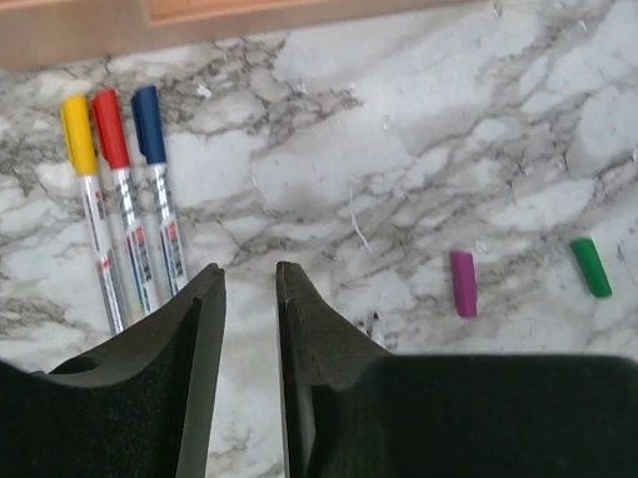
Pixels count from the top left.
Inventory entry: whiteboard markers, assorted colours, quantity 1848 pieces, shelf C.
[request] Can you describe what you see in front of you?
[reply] I see three white-bodied pens with coloured caps lying side by side on the left, and two loose coloured caps on the right. Part of a pale orange-brown container or tray shows at the top edge, and my dark gripper fingers reach in from the bottom.
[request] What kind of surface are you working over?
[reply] A marble-patterned surface
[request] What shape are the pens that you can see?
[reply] Long and thin, like slim cylinders
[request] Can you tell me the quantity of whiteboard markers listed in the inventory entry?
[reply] 1848 pieces
[request] Give me the depth of the green pen cap at [589, 267]. I need it in mm. Answer in a sentence.
[reply] Measured from the camera, the green pen cap at [589, 267] is 306 millimetres away.
